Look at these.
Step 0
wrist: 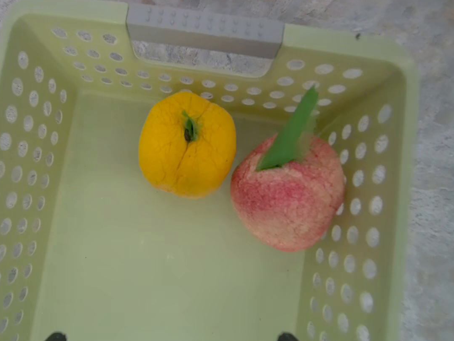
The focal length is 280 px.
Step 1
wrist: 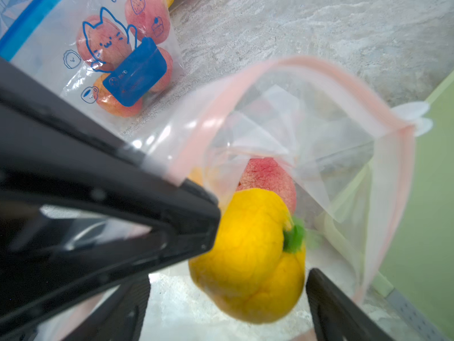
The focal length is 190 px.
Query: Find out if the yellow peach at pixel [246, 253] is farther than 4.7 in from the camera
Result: No.
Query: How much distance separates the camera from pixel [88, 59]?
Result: 9.8 in.
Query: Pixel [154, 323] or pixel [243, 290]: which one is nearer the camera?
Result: Pixel [243, 290].
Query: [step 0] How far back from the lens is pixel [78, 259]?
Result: 7.8 in.
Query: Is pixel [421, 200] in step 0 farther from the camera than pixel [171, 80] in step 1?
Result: No.
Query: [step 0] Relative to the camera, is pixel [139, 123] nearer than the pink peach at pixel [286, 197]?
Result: No.
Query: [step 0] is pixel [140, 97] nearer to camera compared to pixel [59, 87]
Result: No.
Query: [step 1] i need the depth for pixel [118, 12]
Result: 9.5 in.
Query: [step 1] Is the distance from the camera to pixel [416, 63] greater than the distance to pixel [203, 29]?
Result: No.
